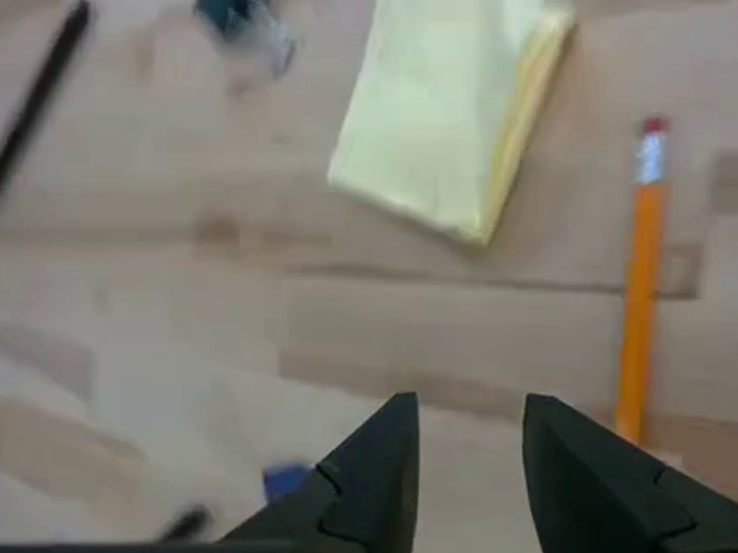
Query: As the image shows it, is the orange pencil at x=640, y=272 left or right of the black pen at x=35, y=98?
Result: right
Query: what vertical direction in the picture gets the gripper closer to the black pen at x=35, y=98, down or up?
Result: up
Query: relative to the black pen at x=35, y=98, is the orange pencil at x=640, y=272 down or up in the photo
Result: down
Query: Answer farther or closer: relative to the camera, which way must the black pen at x=35, y=98 move to reach the orange pencil at x=640, y=272?
Result: closer
